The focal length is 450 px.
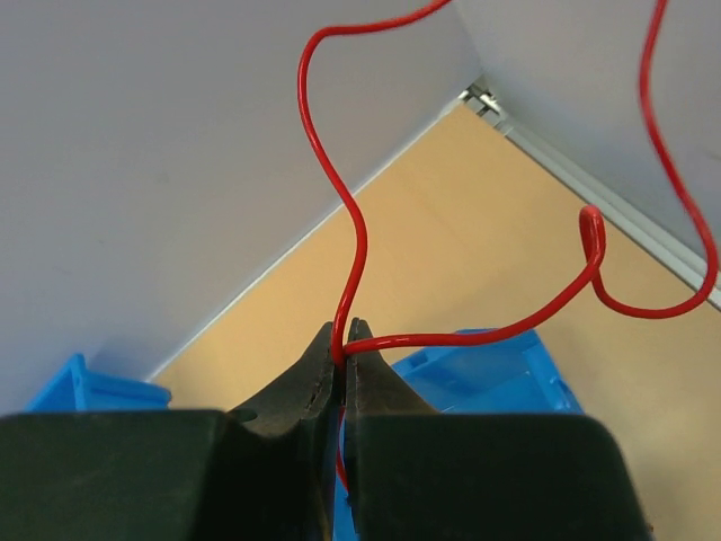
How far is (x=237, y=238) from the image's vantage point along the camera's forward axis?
1.550ft

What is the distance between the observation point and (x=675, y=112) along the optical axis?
25.2cm

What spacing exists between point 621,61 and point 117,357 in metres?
0.548

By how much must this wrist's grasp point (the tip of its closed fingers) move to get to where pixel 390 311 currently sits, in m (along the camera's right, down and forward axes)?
(0.032, 0.017, 0.277)

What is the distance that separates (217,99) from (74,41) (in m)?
0.102

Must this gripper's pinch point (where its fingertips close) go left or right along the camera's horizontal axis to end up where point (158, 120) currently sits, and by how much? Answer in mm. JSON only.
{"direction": "left", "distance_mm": 158}

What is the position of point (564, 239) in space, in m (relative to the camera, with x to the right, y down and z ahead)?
(0.169, -0.028, 0.370)

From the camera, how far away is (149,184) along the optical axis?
0.385m

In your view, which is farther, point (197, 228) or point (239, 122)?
point (197, 228)

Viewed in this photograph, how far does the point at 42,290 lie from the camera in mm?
406

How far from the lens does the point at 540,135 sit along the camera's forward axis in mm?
429

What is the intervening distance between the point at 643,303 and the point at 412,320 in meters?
0.184

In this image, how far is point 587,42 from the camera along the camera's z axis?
0.272 meters

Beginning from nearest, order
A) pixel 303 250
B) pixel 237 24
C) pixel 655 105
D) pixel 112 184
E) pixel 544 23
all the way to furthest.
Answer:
1. pixel 655 105
2. pixel 544 23
3. pixel 237 24
4. pixel 112 184
5. pixel 303 250

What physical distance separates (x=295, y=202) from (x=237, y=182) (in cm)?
7.1

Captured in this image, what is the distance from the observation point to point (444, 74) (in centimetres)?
45.0

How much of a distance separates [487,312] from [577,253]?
0.087 metres

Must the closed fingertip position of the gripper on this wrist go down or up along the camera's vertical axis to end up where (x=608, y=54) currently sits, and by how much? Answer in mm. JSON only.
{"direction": "up", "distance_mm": 150}

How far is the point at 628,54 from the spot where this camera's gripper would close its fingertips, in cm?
23.4

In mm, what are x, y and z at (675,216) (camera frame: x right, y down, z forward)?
(232, -42, 327)

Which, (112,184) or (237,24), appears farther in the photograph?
(112,184)

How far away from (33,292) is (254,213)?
0.213 m

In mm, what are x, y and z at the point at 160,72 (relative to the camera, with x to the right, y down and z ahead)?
(-151, -150, 330)

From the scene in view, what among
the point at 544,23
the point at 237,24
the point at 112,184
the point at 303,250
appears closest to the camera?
the point at 544,23

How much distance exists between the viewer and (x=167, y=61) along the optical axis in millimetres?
327

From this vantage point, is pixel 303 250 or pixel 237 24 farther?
pixel 303 250

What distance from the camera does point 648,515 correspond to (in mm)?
278
